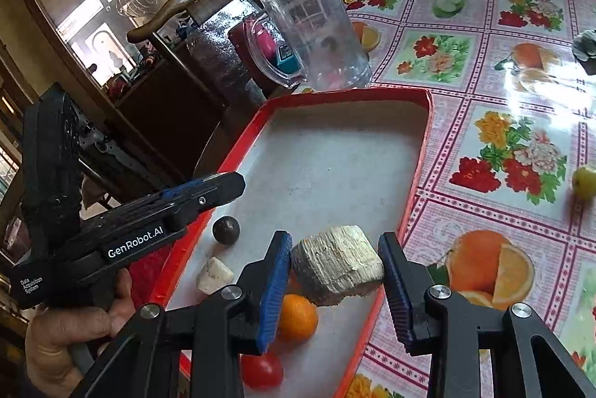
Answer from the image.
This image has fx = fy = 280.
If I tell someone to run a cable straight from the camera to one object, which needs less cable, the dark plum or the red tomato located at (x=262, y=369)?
the red tomato
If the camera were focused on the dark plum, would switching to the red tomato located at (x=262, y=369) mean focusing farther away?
no
